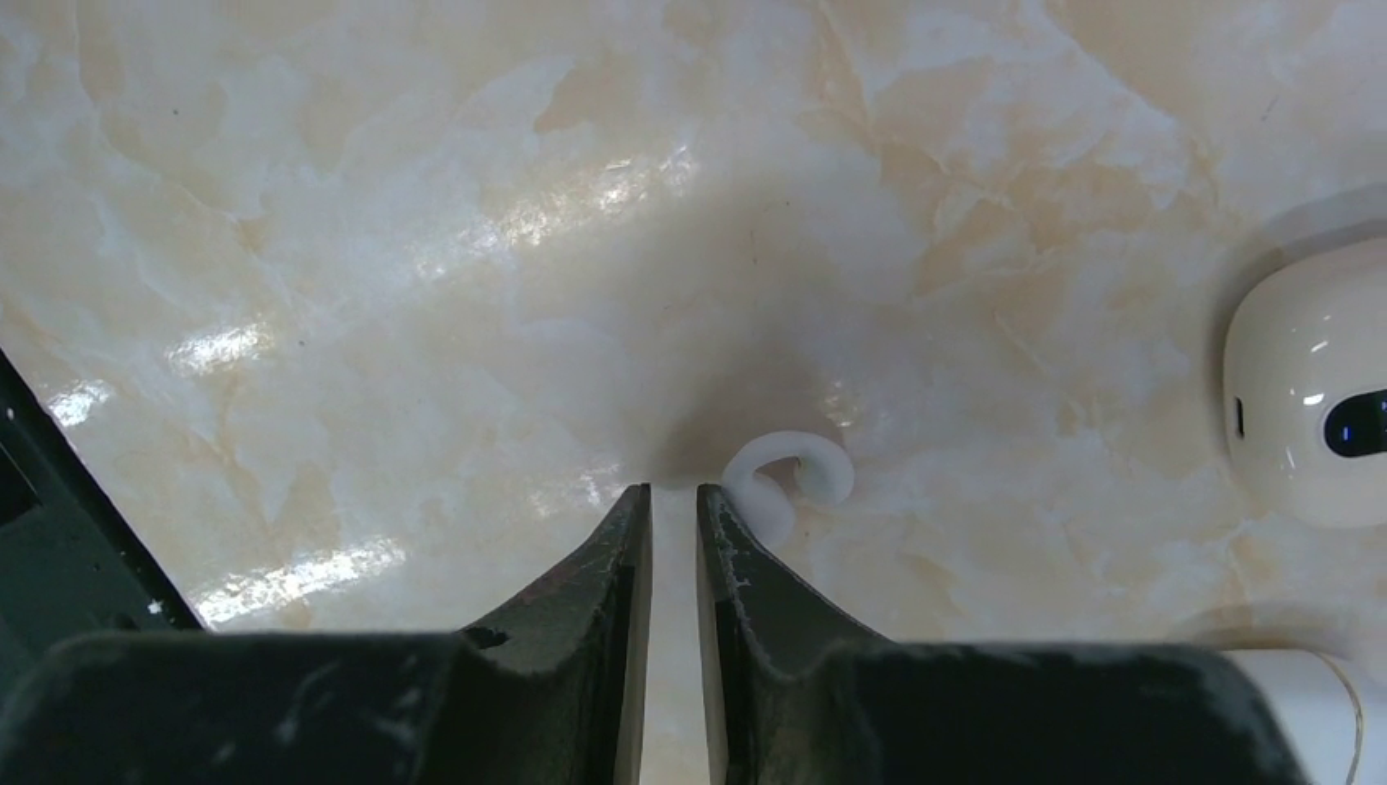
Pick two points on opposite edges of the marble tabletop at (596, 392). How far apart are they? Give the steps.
Actual size ≈ 25.7 cm
Edges: (35, 392), (1212, 392)
Size in the image = 1212 - 35 = 1177 px
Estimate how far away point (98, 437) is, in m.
0.163
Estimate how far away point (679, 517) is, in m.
0.161
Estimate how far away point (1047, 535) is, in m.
0.157
